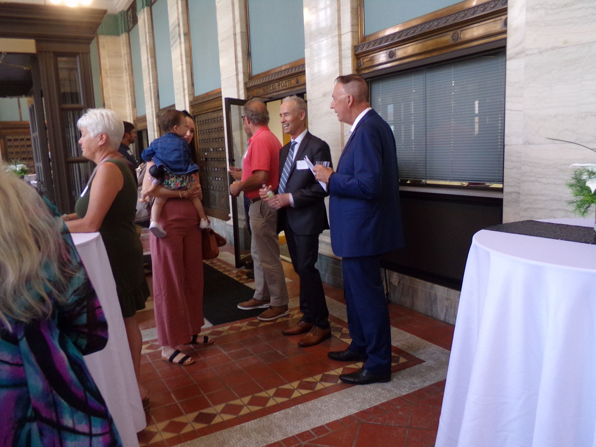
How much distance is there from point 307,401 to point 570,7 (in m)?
2.77

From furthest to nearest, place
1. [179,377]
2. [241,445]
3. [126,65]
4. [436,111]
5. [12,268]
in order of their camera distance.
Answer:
[126,65]
[436,111]
[179,377]
[241,445]
[12,268]

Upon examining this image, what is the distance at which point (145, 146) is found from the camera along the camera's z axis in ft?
41.1

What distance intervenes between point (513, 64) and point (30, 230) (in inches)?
121

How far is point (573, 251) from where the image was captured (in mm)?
1538

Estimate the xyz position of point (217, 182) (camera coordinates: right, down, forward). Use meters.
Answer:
(-1.47, -0.75, 8.37)

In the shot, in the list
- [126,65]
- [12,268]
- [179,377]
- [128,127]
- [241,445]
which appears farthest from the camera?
[126,65]

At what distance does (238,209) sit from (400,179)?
2.88 metres

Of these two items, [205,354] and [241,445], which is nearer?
[241,445]

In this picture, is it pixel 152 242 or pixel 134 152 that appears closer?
pixel 152 242

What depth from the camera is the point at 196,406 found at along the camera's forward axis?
2.71 meters

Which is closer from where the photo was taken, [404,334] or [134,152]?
[404,334]

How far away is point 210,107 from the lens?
8203 mm

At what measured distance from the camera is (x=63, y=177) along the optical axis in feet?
14.6

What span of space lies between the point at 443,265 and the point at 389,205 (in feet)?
4.66

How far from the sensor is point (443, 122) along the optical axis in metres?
3.87

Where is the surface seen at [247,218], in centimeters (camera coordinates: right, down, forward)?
(-51, -5, 461)

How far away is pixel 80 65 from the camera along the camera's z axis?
434cm

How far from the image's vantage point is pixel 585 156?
2707 millimetres

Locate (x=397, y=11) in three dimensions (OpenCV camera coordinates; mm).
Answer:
(884, -1891, 4078)

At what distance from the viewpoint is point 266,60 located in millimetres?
6383

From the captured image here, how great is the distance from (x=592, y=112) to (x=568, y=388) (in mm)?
1959

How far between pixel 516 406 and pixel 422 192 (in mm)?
2748
